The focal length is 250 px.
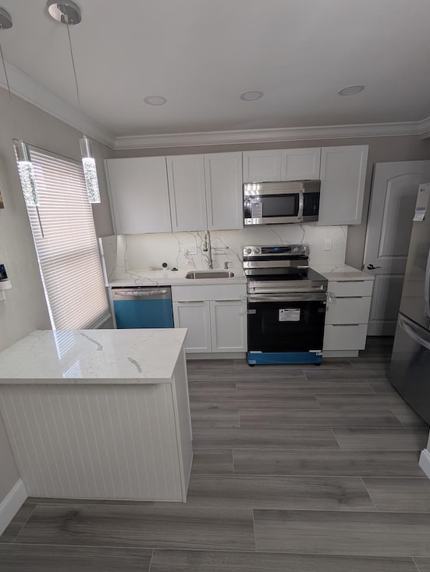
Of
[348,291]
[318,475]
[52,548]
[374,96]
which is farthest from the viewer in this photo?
[348,291]

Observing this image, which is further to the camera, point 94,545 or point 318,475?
point 318,475

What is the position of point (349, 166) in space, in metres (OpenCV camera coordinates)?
(1.40, -1.25, 2.59)

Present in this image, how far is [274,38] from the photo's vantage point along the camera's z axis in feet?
4.20

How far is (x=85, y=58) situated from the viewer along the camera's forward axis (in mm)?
1399

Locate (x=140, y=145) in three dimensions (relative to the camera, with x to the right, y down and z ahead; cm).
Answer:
(-85, -161, 287)

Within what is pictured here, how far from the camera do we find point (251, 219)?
8.79ft

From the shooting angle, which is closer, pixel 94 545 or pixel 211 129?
pixel 94 545

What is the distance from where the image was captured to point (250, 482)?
5.28 ft

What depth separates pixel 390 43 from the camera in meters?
1.33

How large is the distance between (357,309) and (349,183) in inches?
52.2

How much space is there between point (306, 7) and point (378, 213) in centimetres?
236

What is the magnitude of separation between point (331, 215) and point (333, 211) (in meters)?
0.05

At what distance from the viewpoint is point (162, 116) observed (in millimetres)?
2251

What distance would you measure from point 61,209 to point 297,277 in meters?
2.26

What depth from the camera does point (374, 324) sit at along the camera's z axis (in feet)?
10.5

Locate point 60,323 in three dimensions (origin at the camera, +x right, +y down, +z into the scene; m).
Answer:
(-1.18, 0.28, 1.97)

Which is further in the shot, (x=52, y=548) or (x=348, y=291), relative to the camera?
(x=348, y=291)

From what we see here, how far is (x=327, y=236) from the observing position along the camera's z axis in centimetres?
302

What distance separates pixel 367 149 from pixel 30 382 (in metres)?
3.32

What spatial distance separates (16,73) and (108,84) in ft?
1.69

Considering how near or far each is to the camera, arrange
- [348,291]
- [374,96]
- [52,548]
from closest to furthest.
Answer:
[52,548] → [374,96] → [348,291]

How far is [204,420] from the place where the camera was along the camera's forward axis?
82.7 inches
